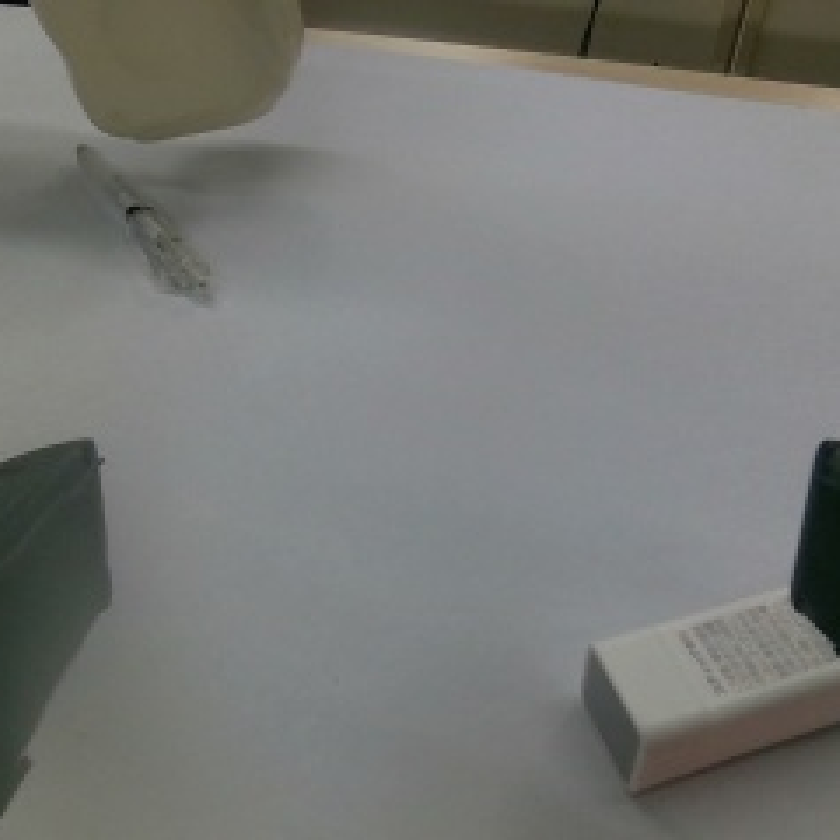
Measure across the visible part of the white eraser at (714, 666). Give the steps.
Physical size ≈ 2.3 cm
Edge pixels: (696, 612), (744, 751)
Size in the image = √((744 − 696)² + (751 − 612)²) = 147 px
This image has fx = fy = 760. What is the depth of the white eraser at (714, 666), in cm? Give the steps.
Distance = focal length × physical size ÷ size in the image = 760 × 2.3 ÷ 147 = 11.9 cm
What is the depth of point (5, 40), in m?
0.510
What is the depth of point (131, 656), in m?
0.154
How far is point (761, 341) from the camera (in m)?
0.225
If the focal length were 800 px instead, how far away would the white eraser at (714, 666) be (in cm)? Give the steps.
Distance = focal length × physical size ÷ size in the image = 800 × 2.3 ÷ 147 = 12.5 cm
